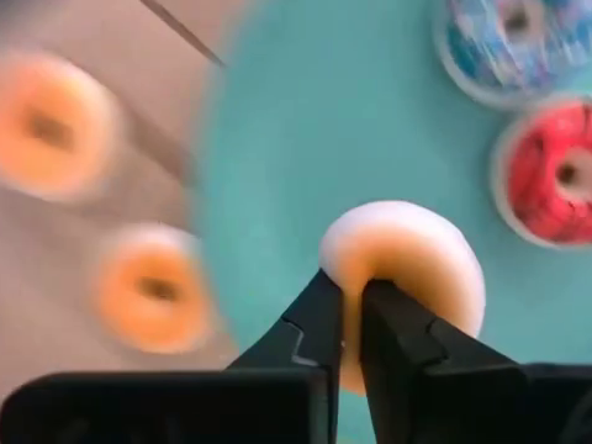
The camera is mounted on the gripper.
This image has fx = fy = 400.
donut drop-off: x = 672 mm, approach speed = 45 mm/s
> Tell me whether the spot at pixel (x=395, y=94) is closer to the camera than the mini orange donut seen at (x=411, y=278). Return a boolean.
false
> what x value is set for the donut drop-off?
The donut drop-off x is set to 672 mm.
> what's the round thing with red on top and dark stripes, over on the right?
It's a small toy-like donut with red icing.
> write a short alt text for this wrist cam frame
A black gripper holds a small ring-shaped donut over a teal plate, with more donuts around it.
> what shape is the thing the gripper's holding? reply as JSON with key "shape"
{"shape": "ring"}
